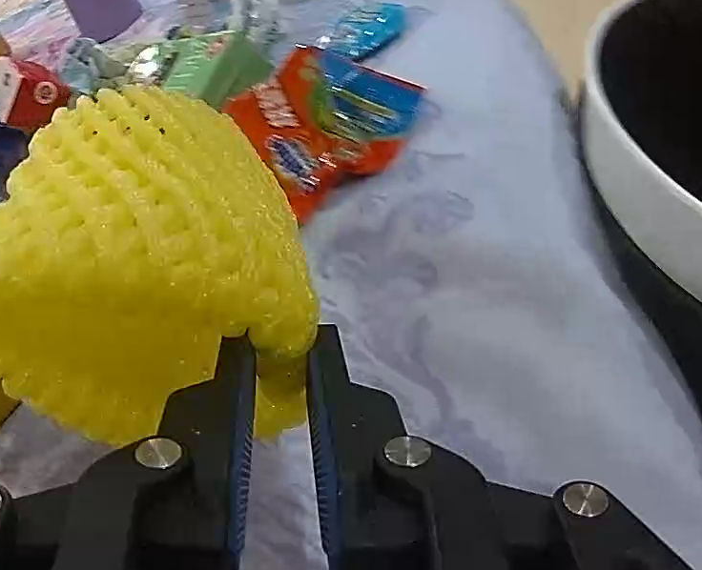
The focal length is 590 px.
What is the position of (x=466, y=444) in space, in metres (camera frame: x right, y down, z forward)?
(0.030, 0.042, 0.146)

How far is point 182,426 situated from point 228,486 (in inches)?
0.55

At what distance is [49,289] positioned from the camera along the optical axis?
92 mm

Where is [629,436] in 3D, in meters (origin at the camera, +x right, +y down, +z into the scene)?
(0.071, 0.040, 0.134)

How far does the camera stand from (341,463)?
0.079m

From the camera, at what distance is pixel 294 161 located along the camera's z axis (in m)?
0.204

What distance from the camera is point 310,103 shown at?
0.673ft

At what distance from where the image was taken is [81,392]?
0.104 metres

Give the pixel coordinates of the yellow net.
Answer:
(133, 264)

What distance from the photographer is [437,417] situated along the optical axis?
154mm

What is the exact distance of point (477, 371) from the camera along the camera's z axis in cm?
15.8

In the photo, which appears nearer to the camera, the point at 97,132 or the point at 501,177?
the point at 97,132

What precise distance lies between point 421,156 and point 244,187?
0.355 feet

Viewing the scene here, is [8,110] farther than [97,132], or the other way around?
[8,110]

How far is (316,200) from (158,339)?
11.8cm

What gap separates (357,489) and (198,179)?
0.225 ft

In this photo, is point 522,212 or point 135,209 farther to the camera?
point 522,212

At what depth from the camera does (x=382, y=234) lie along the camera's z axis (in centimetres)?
19.8
